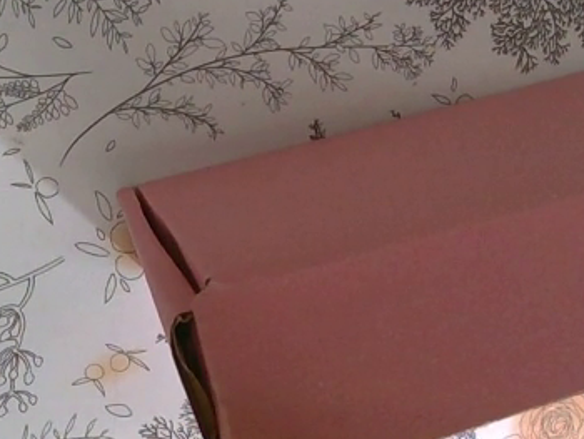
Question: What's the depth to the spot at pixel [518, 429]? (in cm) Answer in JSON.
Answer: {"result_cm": 27.4}

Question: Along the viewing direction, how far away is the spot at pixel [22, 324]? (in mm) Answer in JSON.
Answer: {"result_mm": 201}

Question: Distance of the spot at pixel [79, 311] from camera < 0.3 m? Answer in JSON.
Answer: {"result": true}

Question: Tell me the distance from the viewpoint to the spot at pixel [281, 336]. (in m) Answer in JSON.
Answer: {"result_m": 0.100}

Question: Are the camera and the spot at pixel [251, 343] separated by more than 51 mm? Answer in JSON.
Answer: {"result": true}

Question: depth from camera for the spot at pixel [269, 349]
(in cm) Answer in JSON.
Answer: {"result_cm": 9.9}

